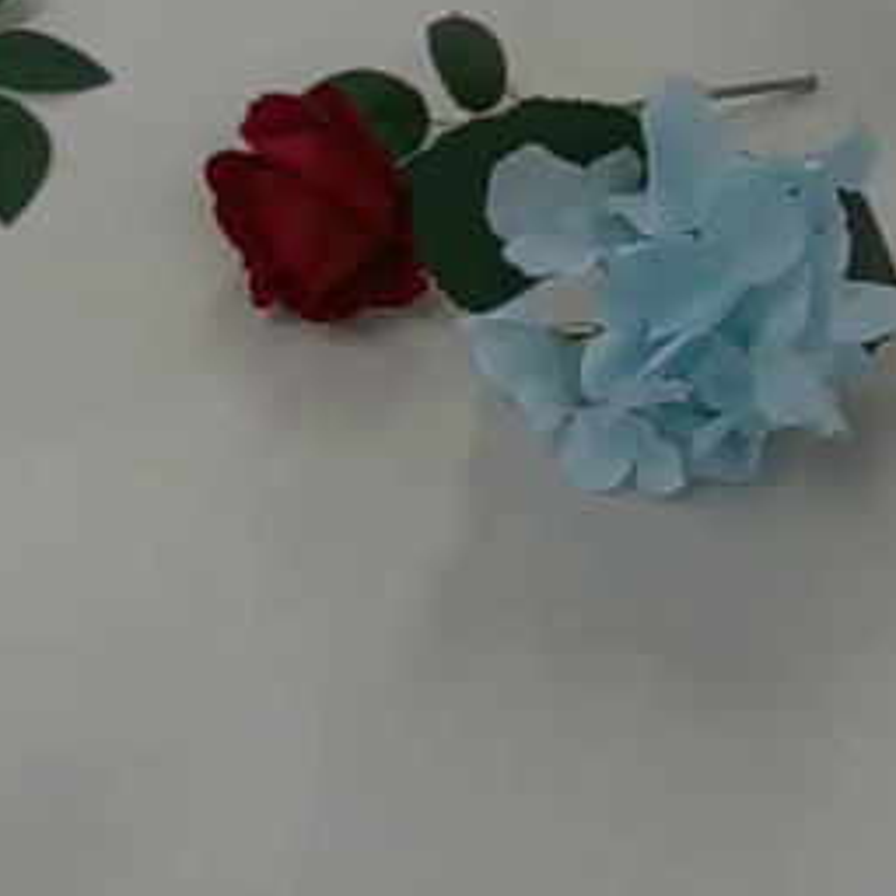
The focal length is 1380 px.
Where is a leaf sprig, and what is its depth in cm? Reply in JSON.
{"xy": [5, 148], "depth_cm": 56.7}
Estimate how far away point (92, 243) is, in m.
0.547
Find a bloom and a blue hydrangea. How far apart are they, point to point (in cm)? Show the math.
Bloom: at (313, 211), depth ≈ 48.7 cm
Blue hydrangea: at (722, 302), depth ≈ 42.2 cm
Offset in the image plane ≈ 13.9 cm
Depth offset = 48.7 − 42.2 = 6.5 cm
Total distance = √(offset in the image plane² + depth offset²) = √(13.9² + 6.5²) = 15.3 cm
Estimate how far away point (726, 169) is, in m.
0.423
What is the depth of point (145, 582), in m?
0.457
